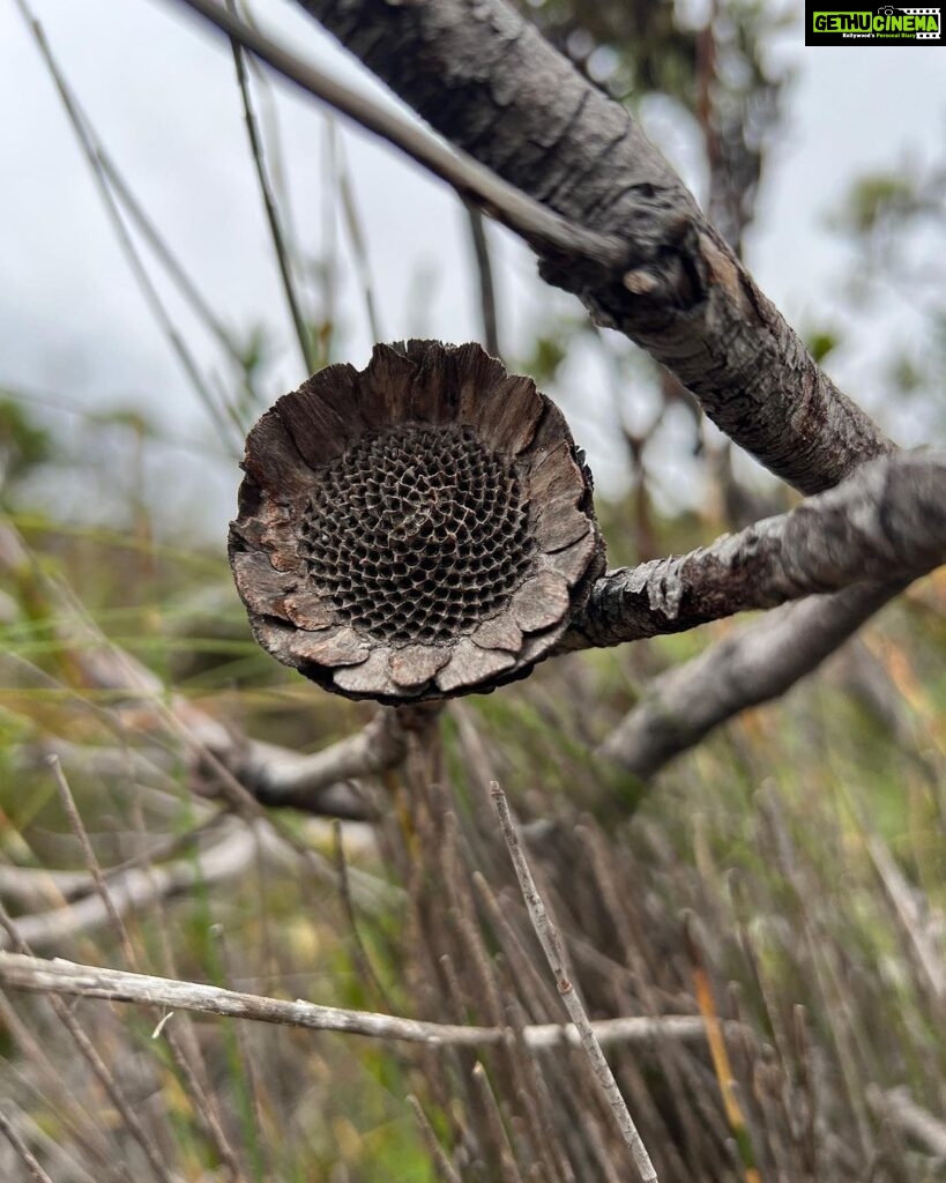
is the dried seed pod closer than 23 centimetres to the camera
yes
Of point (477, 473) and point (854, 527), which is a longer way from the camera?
point (477, 473)
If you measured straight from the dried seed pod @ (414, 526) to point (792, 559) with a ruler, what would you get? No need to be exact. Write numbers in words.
six centimetres
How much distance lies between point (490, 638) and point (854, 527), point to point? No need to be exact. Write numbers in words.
five centimetres
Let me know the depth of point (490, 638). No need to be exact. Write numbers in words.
seventeen centimetres
